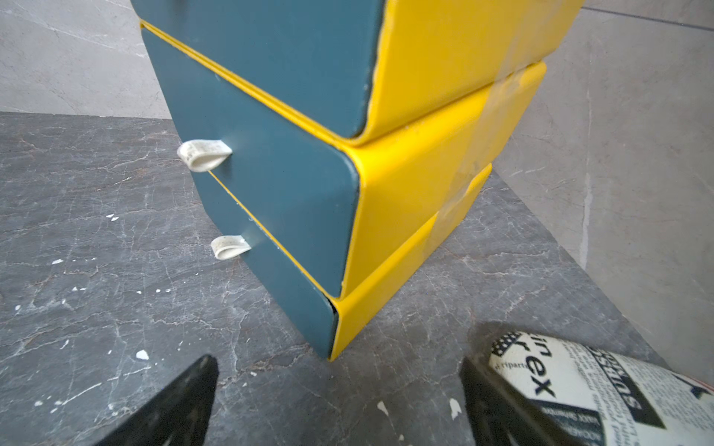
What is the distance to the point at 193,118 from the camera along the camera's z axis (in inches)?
5.95

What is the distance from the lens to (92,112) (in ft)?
1.25

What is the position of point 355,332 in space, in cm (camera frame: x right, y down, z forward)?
(0.8, 6.9, 17.0)

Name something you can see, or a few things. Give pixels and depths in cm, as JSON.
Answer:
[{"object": "newspaper-print roll", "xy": [579, 390], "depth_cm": 14.4}, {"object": "drawer", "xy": [270, 154], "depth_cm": 10.1}]

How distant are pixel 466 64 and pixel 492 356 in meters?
0.17

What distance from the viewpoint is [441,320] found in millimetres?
203

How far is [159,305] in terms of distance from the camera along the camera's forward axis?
18.8 centimetres

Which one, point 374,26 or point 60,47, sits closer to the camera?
point 374,26

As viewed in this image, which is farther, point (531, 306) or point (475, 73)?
point (531, 306)

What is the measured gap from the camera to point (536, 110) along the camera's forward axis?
362mm

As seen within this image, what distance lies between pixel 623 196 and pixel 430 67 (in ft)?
1.12

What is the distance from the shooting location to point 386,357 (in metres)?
0.18

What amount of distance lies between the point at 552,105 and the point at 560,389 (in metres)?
0.35

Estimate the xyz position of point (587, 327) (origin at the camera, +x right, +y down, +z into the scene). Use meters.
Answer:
(0.208, 0.083, 0.213)

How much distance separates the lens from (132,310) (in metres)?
0.18

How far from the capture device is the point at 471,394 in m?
0.09

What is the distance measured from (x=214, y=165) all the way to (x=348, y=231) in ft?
0.28

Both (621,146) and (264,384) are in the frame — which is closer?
(264,384)
